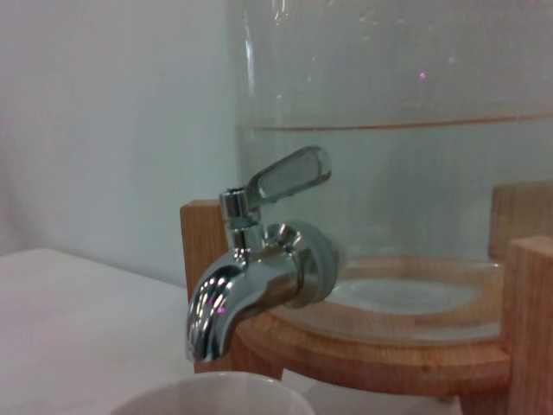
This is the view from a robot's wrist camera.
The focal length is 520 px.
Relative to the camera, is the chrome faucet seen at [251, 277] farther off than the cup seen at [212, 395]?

No.

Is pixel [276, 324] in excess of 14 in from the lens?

No.

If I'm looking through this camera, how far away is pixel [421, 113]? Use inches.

About 7 in.

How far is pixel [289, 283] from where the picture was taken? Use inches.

About 7 in.

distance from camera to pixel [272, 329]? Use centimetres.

About 21 cm.

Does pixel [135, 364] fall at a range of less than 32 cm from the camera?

No.

